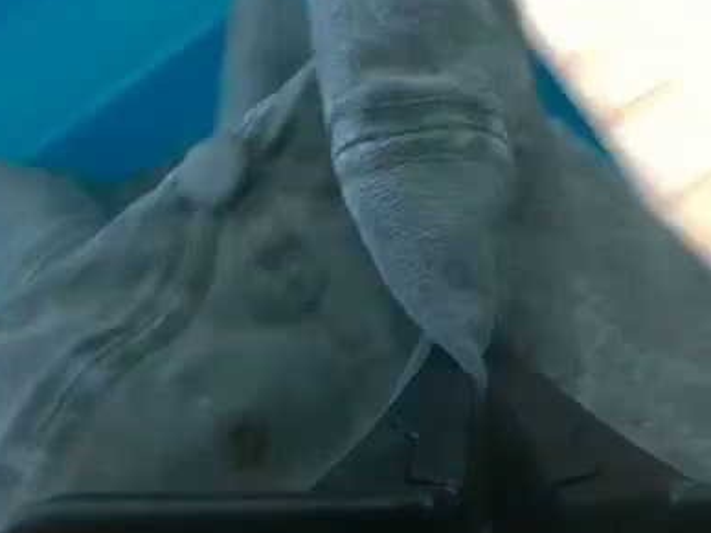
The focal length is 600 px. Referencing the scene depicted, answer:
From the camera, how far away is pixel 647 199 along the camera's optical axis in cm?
19.4

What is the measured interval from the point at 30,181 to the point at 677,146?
210 millimetres

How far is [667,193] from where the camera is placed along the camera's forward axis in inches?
7.60

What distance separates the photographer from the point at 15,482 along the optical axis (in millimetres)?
129

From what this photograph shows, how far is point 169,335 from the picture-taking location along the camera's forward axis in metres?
0.136

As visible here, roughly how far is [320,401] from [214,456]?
0.024 m

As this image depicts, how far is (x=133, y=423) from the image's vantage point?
0.130m

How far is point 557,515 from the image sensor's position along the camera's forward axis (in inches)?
2.34

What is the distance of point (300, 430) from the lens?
0.127m

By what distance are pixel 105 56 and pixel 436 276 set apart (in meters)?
0.155

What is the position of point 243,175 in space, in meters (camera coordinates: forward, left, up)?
(0.141, 0.025, 0.021)

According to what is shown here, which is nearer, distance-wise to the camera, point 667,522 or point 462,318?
point 667,522

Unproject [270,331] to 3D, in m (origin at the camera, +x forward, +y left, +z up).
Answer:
(0.133, 0.018, -0.014)

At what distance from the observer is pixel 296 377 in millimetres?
130

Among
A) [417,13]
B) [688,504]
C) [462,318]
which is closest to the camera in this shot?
[688,504]

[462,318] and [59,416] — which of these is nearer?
[462,318]

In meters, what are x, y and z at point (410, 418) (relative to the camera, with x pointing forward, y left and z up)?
(0.073, -0.007, -0.019)

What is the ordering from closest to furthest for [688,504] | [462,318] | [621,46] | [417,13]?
[688,504] → [462,318] → [417,13] → [621,46]

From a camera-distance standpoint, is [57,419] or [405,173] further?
[57,419]

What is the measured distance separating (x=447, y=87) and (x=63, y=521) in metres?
0.098

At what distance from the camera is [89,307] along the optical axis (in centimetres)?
14.2

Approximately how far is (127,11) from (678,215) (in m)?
0.193

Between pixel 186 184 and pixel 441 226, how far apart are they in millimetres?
70
